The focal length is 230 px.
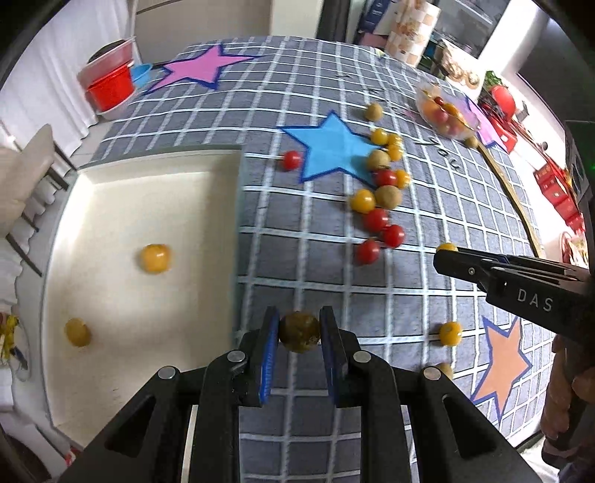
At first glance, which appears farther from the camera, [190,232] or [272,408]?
[190,232]

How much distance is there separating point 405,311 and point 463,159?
27.8 centimetres

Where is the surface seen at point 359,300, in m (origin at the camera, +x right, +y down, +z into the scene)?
(0.050, 0.039, 0.185)

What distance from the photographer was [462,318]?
18.9 centimetres

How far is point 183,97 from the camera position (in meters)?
0.254

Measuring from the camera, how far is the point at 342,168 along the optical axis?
0.231 metres

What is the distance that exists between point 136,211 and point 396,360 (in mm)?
281

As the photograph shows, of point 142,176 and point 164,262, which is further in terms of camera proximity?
point 142,176

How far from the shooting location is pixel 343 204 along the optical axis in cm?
21.4

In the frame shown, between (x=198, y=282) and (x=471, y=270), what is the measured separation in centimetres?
20.1

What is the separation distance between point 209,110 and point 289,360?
1.010 feet

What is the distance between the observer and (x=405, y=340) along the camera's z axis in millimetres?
177

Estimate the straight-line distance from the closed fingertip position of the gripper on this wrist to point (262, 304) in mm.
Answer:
53

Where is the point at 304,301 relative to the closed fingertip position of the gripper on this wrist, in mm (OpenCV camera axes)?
(4, 3, 49)

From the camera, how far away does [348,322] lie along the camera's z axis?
6.99 inches

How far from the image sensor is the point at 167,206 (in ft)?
0.625

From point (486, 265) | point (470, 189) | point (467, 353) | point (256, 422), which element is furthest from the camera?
point (470, 189)

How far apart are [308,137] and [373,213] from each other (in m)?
0.121

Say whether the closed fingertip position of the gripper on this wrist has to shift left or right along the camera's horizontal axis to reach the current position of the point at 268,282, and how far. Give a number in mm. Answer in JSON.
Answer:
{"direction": "left", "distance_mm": 25}

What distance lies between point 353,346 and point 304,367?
9.5cm

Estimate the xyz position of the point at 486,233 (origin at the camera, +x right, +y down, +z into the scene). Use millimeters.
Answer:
(251, -27, 231)

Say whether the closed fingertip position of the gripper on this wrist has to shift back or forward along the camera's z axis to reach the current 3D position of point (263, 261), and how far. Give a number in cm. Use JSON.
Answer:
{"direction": "forward", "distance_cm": 5.6}

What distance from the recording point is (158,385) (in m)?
0.057

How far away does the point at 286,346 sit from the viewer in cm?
11.4

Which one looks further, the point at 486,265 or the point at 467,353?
the point at 467,353

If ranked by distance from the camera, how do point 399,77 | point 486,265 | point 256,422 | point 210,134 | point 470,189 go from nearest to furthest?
point 486,265 → point 256,422 → point 210,134 → point 470,189 → point 399,77

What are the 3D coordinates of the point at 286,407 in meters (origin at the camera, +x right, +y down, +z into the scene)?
(-0.010, 0.119, 0.149)
